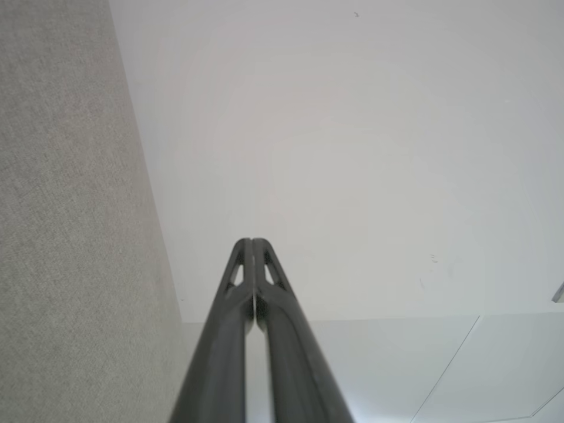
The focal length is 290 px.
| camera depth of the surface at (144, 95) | 49.2 cm |
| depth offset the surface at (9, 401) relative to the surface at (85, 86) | -7.9 cm |
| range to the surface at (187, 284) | 75.9 cm |
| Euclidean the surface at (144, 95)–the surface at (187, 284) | 48.3 cm |
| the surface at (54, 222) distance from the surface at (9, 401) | 11.2 cm |
